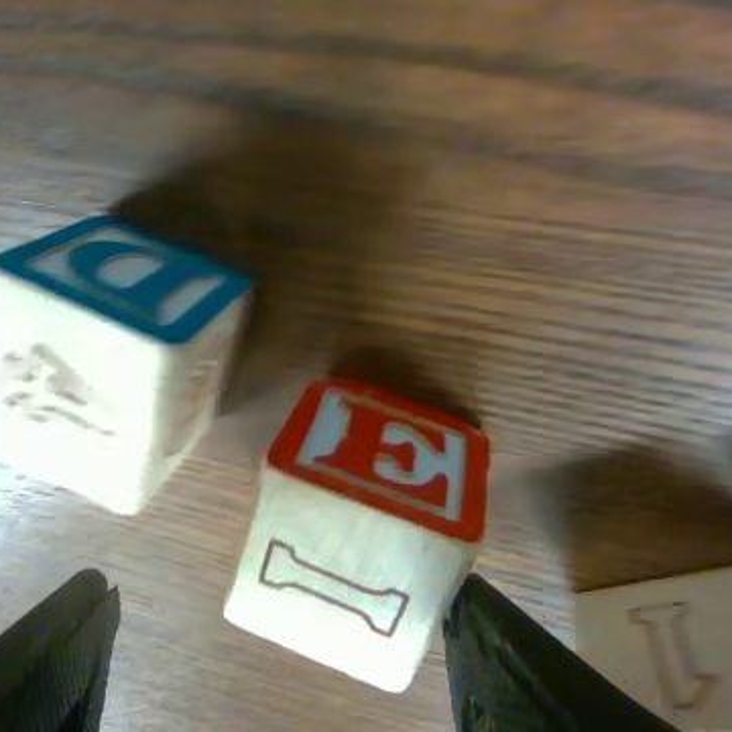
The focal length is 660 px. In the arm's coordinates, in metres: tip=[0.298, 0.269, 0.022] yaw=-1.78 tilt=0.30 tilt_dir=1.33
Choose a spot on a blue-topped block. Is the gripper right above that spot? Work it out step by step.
Blue-topped block: pixel (110, 356)
Where the gripper would land: (275, 606)
Offset right in the image ≈ -0.023 m
Offset up in the image ≈ 0.036 m
Image right, in the arm's axes = (cos(yaw), sin(yaw)) = (cos(-1.78), sin(-1.78)) = (-0.208, -0.978)
Image up, in the arm's axes = (-sin(yaw), cos(yaw)) = (0.978, -0.208)
Move = offset right × image right + offset up × image up = -0.023 × (-0.208, -0.978) + 0.036 × (0.978, -0.208) = (0.040, 0.015) m
Goal = tip + move = (0.298, 0.269) + (0.040, 0.015) = (0.338, 0.284) m
Length of the move = √(0.040² + 0.015²) = 0.043 m
Lined up (within 0.02 m)? 0.043 ≥ 0.02, so no
